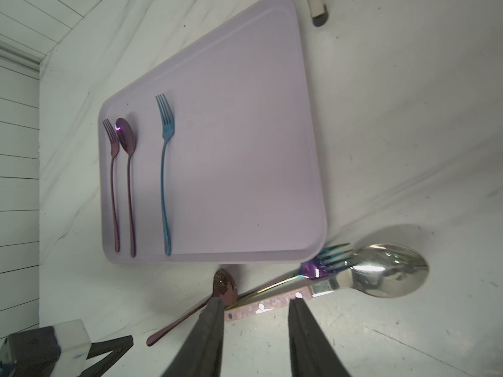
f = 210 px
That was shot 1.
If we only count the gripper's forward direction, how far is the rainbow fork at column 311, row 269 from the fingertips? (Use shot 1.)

9.1 centimetres

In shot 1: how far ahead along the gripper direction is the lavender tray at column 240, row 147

18.6 centimetres

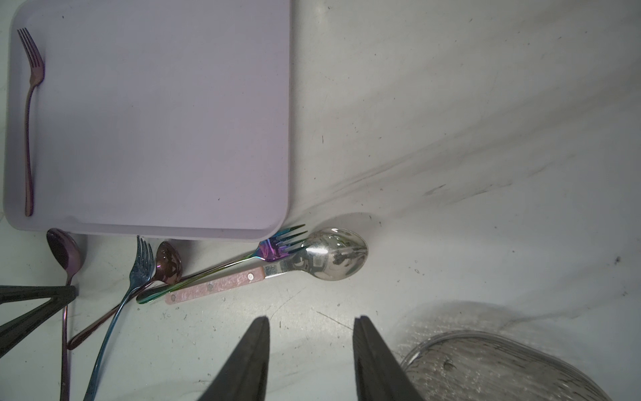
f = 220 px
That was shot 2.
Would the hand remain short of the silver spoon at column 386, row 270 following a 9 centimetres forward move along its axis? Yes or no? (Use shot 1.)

no

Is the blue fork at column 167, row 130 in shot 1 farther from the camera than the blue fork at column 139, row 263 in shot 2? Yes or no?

yes

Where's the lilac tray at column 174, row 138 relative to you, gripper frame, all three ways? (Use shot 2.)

14.9 centimetres to the left; 3.7 centimetres up; 17.4 centimetres forward

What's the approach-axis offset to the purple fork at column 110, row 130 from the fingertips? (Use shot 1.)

32.5 centimetres

